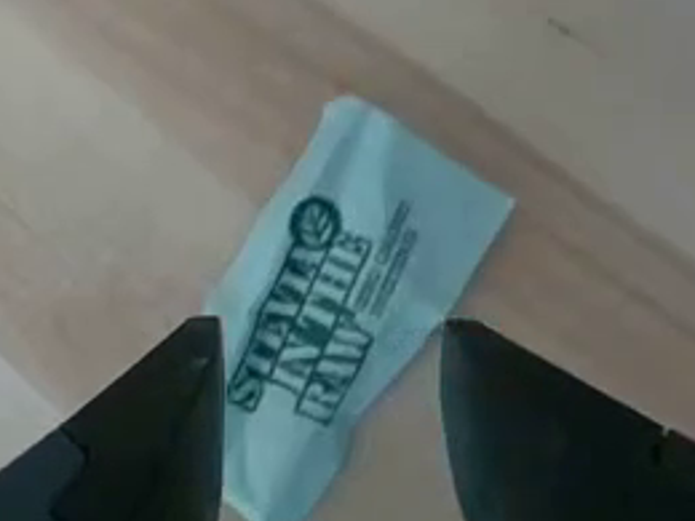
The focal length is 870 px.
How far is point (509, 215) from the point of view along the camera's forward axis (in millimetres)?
136

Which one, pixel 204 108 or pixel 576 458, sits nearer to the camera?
pixel 576 458

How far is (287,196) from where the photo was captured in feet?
0.437

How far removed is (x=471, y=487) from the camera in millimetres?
98

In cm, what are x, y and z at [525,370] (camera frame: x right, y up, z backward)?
(1.8, -1.1, -9.3)

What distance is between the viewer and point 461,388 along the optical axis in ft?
0.324

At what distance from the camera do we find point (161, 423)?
76mm

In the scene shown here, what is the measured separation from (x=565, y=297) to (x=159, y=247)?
6.3 cm

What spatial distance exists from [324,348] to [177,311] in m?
0.024

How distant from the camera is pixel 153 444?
0.072 m

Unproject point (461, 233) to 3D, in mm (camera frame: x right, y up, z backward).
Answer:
(17, 4, -134)

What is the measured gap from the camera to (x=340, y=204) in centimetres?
13.2

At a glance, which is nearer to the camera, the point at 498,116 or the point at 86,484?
the point at 86,484

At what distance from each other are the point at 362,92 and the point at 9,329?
0.067 meters

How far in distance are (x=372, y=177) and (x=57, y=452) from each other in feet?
0.246

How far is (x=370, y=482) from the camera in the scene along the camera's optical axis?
13.1 centimetres

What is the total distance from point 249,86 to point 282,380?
4.6 cm

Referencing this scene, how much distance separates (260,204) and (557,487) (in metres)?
0.071

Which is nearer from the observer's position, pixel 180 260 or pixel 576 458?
pixel 576 458

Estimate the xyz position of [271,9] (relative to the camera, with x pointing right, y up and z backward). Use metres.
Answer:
(-0.012, 0.041, -0.138)

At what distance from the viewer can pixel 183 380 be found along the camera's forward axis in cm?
8.5
